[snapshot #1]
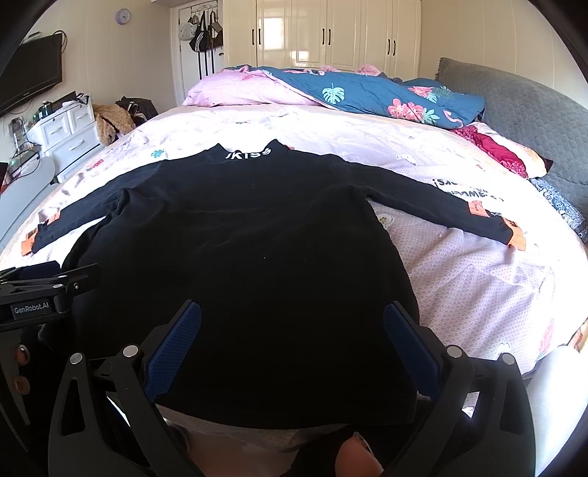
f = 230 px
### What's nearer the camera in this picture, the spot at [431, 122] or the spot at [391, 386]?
The spot at [391, 386].

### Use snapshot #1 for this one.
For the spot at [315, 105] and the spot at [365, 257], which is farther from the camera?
The spot at [315, 105].

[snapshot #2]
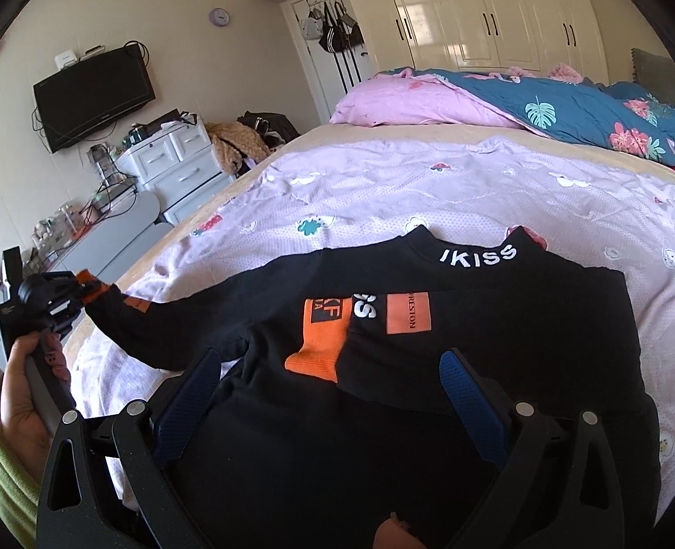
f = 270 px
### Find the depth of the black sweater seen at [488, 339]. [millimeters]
200 mm.

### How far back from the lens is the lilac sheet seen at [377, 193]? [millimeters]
461 mm.

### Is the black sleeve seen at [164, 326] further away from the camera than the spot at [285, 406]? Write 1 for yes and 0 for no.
1

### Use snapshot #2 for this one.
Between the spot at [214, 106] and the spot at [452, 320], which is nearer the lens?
The spot at [452, 320].

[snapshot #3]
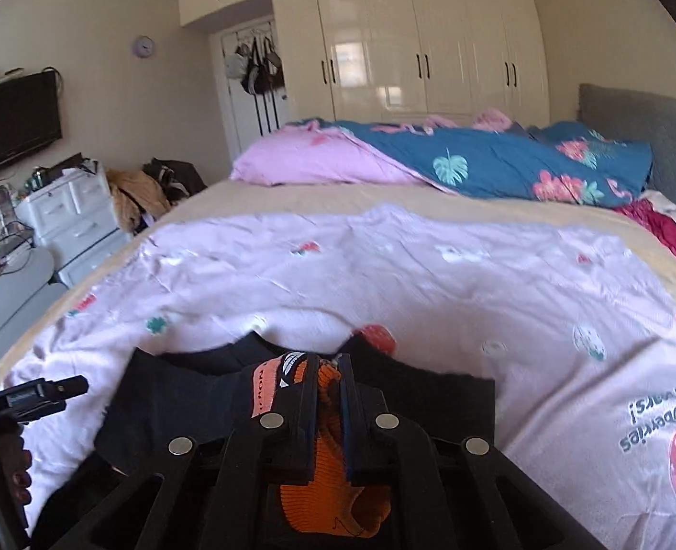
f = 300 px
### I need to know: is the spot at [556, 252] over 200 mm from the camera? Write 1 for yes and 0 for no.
1

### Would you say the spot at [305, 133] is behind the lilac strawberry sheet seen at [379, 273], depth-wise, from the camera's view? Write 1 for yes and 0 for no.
1

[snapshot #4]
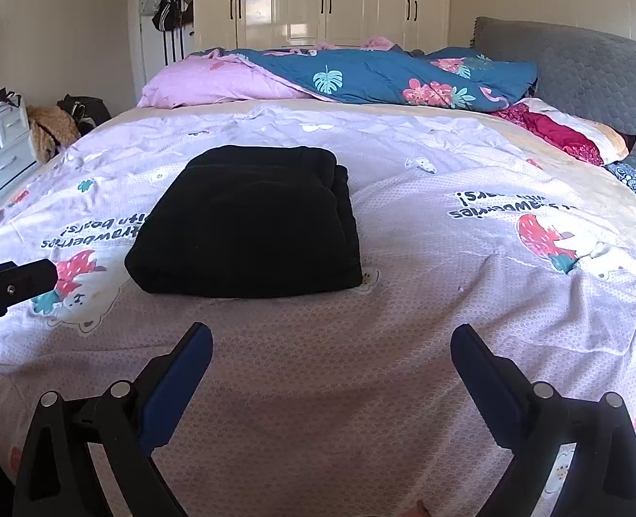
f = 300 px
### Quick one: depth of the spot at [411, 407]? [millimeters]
149 mm.

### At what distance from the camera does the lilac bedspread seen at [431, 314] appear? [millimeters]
207 mm.

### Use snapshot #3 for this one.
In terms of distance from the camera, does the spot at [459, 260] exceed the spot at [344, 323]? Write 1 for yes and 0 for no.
1

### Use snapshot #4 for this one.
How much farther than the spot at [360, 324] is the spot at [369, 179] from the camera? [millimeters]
204 mm.

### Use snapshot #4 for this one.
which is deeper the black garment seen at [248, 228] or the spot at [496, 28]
The spot at [496, 28].

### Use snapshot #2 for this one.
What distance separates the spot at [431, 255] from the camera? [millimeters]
301 mm.

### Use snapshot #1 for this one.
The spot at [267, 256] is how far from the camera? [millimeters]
219 mm.

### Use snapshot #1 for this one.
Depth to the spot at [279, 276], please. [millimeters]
199 mm.

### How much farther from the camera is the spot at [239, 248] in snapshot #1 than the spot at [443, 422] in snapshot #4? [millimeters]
89 mm.

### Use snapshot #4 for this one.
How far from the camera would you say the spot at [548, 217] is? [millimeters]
328 mm.

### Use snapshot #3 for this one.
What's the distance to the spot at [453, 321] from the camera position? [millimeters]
351 mm.

